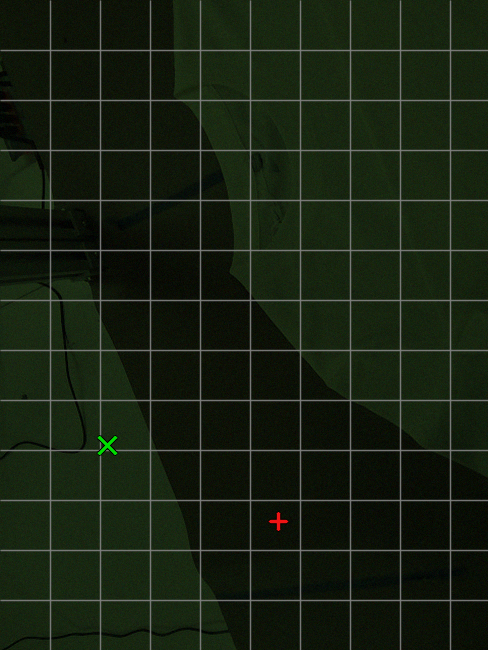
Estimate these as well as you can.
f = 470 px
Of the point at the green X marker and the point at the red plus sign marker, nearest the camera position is the point at the red plus sign marker.
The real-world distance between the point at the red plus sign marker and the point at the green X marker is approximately 29.7 cm.
